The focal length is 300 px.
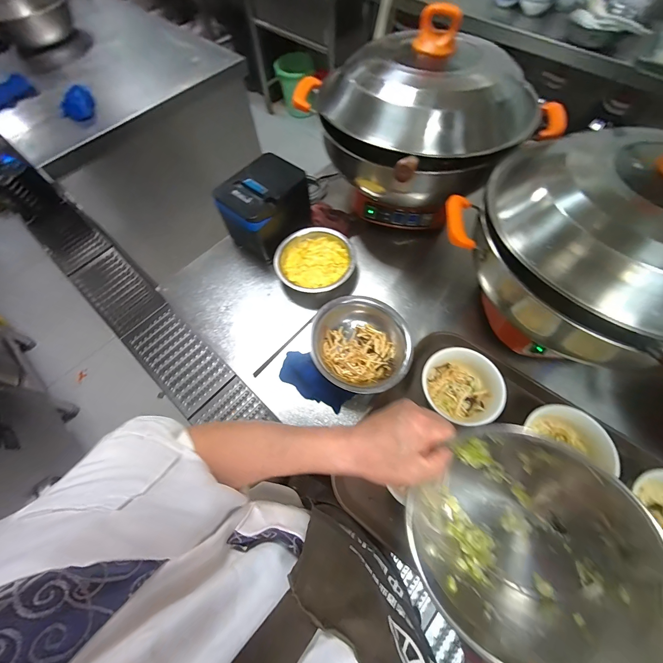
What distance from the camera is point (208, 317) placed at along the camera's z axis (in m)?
0.661

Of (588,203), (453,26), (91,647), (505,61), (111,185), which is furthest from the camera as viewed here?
(111,185)

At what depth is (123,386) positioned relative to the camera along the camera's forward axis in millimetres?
1620

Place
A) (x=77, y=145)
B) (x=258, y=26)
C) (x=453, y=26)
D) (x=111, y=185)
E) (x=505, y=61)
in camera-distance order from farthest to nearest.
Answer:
(x=258, y=26), (x=111, y=185), (x=77, y=145), (x=505, y=61), (x=453, y=26)

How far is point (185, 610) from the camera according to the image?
6.50 inches

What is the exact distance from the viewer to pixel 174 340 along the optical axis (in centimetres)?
159.0

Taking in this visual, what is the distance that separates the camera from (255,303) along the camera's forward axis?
676 mm

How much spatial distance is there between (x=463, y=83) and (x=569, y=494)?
2.056 feet

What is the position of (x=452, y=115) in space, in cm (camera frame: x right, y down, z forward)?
(21.3, -37.9, 52.8)

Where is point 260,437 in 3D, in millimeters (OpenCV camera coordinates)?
(-69, 104, 297)

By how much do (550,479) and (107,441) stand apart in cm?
43.6

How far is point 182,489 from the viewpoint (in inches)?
9.26

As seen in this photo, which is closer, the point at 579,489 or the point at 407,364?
the point at 579,489

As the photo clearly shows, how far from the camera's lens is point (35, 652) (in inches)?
4.67

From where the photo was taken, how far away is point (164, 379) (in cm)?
148.9

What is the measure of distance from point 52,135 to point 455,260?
1403mm

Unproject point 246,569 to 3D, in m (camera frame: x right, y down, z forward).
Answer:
(-0.059, 0.164, 0.208)

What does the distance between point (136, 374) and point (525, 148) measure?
6.176 feet

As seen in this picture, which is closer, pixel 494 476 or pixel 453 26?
pixel 494 476

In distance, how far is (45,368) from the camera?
154.1 centimetres

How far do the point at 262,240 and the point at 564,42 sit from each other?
155.7 cm

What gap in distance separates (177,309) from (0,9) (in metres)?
1.750

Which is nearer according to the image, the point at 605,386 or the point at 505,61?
the point at 505,61
